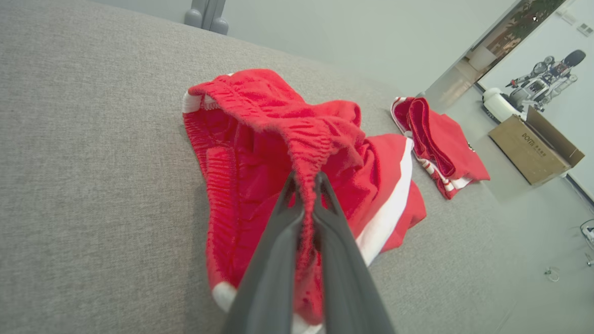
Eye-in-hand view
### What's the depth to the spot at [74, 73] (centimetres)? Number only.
18.3

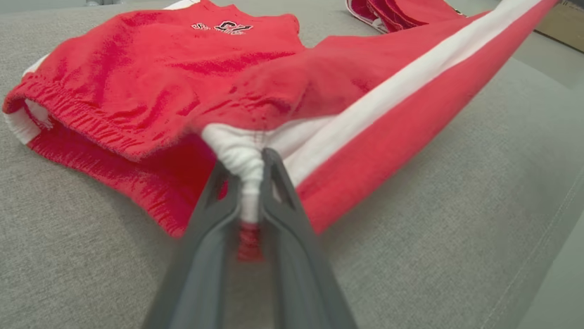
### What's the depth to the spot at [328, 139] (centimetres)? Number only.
11.7

